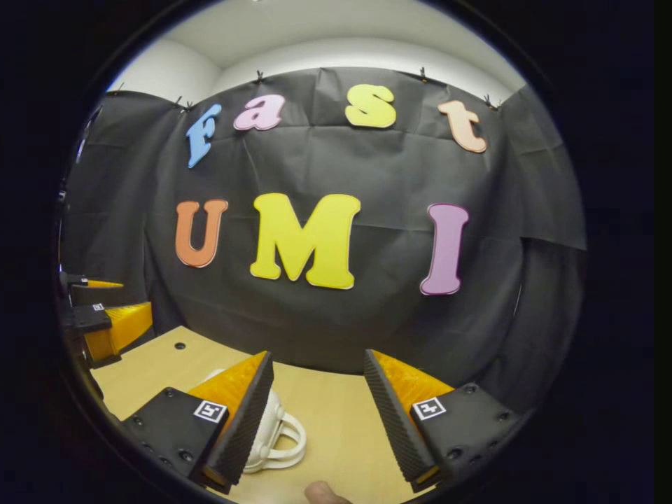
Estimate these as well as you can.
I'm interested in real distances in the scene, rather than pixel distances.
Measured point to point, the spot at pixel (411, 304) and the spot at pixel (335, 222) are 14.7 inches apart.
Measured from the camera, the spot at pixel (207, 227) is 28.2 inches away.
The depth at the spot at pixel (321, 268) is 28.1 inches.
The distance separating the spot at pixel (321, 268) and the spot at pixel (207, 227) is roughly 17.1 inches.
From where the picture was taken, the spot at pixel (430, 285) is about 25.8 inches away.
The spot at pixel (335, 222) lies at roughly 27.8 inches from the camera.
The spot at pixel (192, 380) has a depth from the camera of 19.6 inches.
